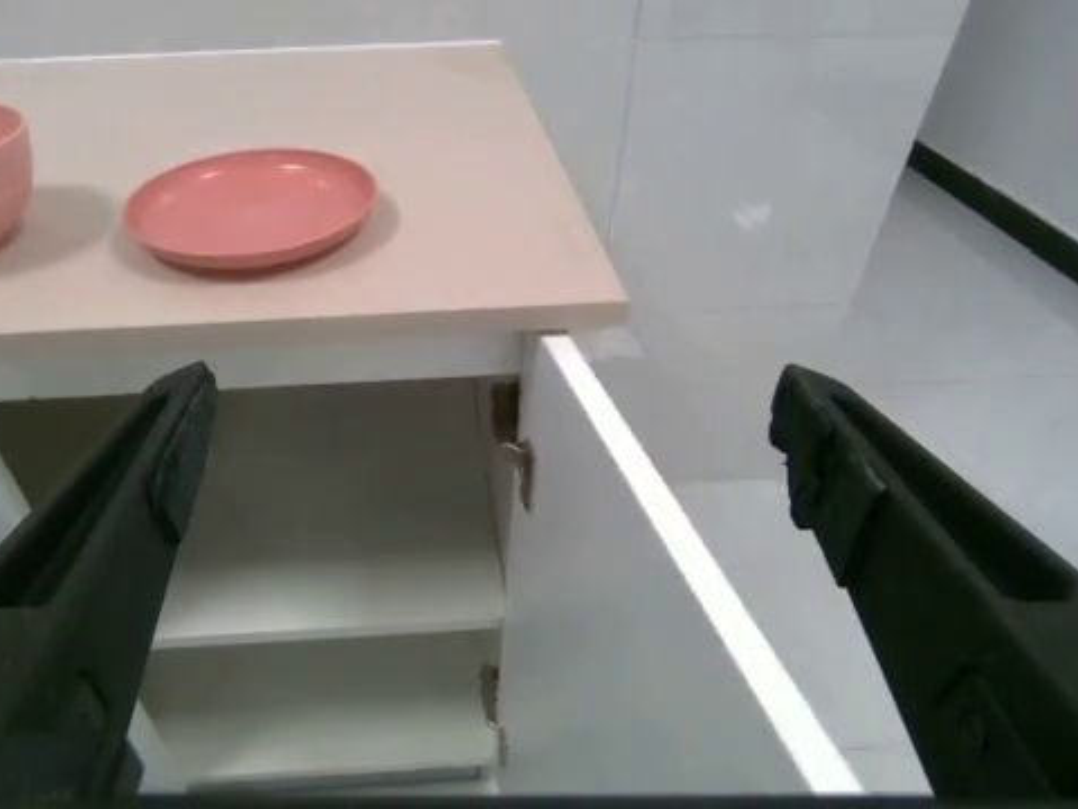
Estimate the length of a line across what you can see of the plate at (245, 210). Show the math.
Real size ≈ 16.6 cm
Opposite edges: (124, 223), (374, 198)
Size in pixels = sqrt((374 - 124)^2 + (223 - 198)^2) = 251 px
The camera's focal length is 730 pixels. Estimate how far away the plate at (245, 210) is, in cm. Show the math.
Distance = focal length * real size / size in pixels = 730 * 16.6 / 251 = 48.3 cm
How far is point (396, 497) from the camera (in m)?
0.776
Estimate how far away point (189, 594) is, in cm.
69.9
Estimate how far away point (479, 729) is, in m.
0.864
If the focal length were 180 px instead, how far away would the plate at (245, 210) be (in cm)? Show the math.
Distance = focal length * real size / size in pixels = 180 * 16.6 / 251 = 11.9 cm
